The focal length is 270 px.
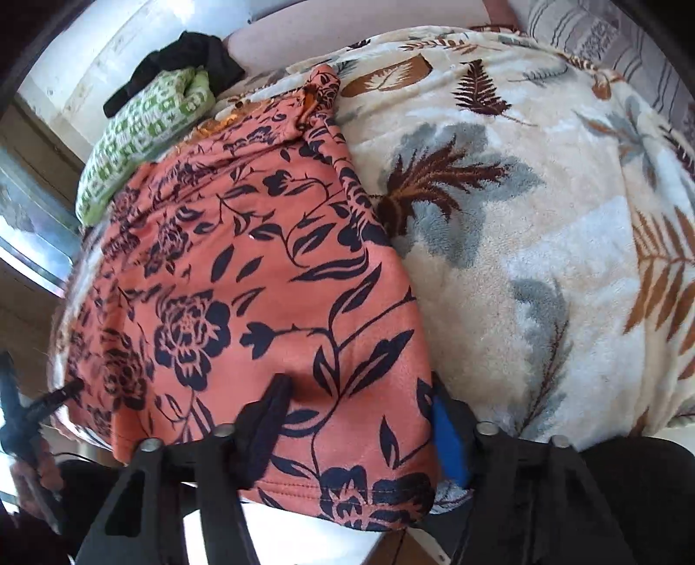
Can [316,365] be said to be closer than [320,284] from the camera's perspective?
Yes

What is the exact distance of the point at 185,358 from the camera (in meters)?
0.142

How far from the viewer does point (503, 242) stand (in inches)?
5.05

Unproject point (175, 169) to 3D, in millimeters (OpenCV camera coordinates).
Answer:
(-234, -181, 261)

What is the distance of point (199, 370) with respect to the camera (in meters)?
0.139

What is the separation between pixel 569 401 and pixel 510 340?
0.045m

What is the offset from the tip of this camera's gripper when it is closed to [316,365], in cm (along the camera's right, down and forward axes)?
(-1.7, -1.0, -1.4)

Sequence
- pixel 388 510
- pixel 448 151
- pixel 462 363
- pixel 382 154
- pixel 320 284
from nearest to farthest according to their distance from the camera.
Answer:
pixel 388 510, pixel 462 363, pixel 320 284, pixel 448 151, pixel 382 154

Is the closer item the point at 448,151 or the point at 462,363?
the point at 462,363

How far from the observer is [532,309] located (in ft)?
0.360

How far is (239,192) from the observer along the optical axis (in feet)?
0.671

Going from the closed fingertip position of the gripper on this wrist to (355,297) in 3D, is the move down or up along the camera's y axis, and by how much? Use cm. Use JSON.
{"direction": "up", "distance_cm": 4.0}

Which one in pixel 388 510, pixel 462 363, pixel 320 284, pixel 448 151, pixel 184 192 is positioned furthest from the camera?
pixel 184 192

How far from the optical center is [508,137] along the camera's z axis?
163 millimetres

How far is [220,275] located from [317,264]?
0.251 feet

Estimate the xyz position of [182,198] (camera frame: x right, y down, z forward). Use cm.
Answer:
(-20.2, -12.7, 25.1)

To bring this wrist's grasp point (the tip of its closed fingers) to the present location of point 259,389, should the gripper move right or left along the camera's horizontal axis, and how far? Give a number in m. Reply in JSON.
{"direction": "left", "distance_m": 0.047}

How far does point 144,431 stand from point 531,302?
280 mm

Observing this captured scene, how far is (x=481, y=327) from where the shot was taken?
4.56 inches

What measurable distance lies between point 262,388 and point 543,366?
13.6cm

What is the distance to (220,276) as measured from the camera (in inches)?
6.67

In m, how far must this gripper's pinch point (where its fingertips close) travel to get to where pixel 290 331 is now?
0.039

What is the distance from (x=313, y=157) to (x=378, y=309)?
0.542 ft

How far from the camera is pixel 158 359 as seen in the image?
15.1 centimetres

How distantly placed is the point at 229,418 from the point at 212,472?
0.278 ft

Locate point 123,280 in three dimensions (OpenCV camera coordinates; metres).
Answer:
(-0.242, -0.027, 0.204)

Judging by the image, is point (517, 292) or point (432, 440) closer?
point (432, 440)
